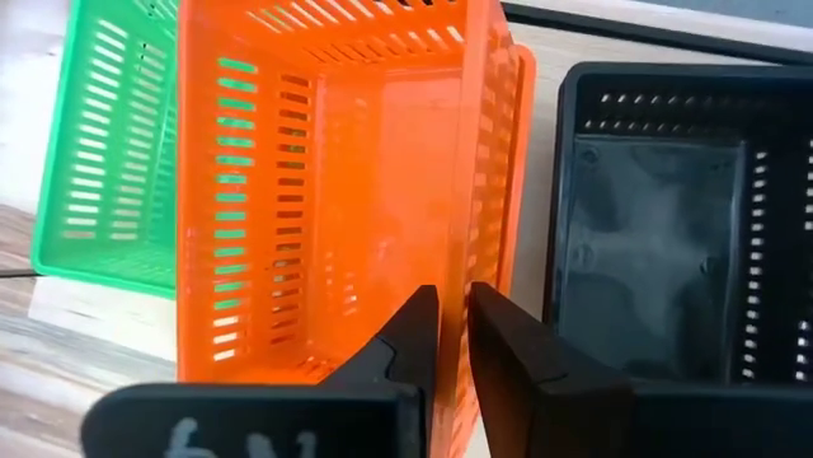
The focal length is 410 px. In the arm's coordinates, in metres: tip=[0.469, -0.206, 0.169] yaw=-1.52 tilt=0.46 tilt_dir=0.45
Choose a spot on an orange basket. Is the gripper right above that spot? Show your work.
Orange basket: pixel (357, 99)
Where the gripper would land: (475, 275)
Gap right in the image: about -0.044 m
Gap up in the image: about 0.077 m
Image right, in the arm's axes = (cos(yaw), sin(yaw)) = (cos(-1.52), sin(-1.52)) = (0.051, -0.999)
Image up, in the arm's axes = (-sin(yaw), cos(yaw)) = (0.999, 0.051)
Move = gap right * image right + gap up * image up = -0.044 * (0.051, -0.999) + 0.077 * (0.999, 0.051) = (0.075, 0.048) m
Target = tip + move = (0.469, -0.206) + (0.075, 0.048) = (0.544, -0.158) m
Distance to move = sqrt(0.075^2 + 0.048^2) = 0.089 m
Lined up (within 0.02 m)? 0.089 >= 0.02, so no
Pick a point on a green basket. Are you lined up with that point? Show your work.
Green basket: pixel (106, 215)
Where the gripper would land: (475, 275)
Gap right in the image: about -0.204 m
Gap up in the image: about 0.034 m
Image right, in the arm's axes = (cos(yaw), sin(yaw)) = (cos(-1.52), sin(-1.52)) = (0.051, -0.999)
Image up, in the arm's axes = (-sin(yaw), cos(yaw)) = (0.999, 0.051)
Move = gap right * image right + gap up * image up = -0.204 * (0.051, -0.999) + 0.034 * (0.999, 0.051) = (0.024, 0.206) m
Target = tip + move = (0.469, -0.206) + (0.024, 0.206) = (0.493, 0.000) m
Distance to move = sqrt(0.024^2 + 0.206^2) = 0.207 m
Lined up (within 0.02 m)? 0.207 >= 0.02, so no
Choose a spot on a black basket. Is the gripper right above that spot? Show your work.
Black basket: pixel (678, 297)
Where the gripper would land: (475, 275)
Gap right in the image: about 0.120 m
Gap up in the image: about -0.012 m
Image right, in the arm's axes = (cos(yaw), sin(yaw)) = (cos(-1.52), sin(-1.52)) = (0.051, -0.999)
Image up, in the arm's axes = (-sin(yaw), cos(yaw)) = (0.999, 0.051)
Move = gap right * image right + gap up * image up = 0.120 * (0.051, -0.999) + (-0.012) * (0.999, 0.051) = (-0.006, -0.120) m
Target = tip + move = (0.469, -0.206) + (-0.006, -0.120) = (0.463, -0.326) m
Distance to move = sqrt((-0.006)^2 + (-0.120)^2) = 0.120 m
Lined up (within 0.02 m)? 0.120 >= 0.02, so no
